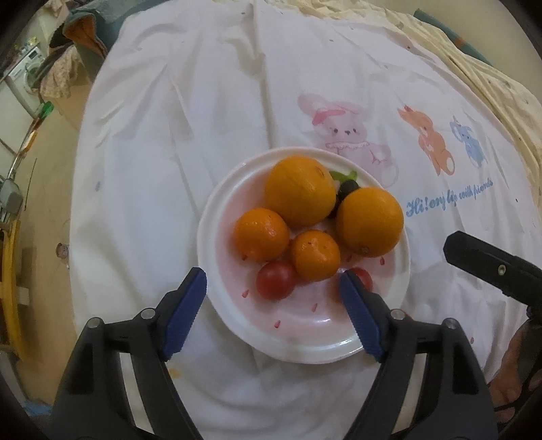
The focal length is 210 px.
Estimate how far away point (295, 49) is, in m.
0.294
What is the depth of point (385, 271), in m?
0.182
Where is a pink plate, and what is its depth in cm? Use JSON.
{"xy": [307, 327], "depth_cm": 15.8}
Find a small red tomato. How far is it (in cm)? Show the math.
Location: (275, 278)
Opposite edges: (255, 280), (295, 280)
Size in pixels = 295 − 255 = 40 px
Physical size ≈ 3.1 cm
Distance from the camera = focal length × physical size ÷ size in pixels = 210 × 3.1 ÷ 40 = 16.3 cm
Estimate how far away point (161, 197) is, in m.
0.173
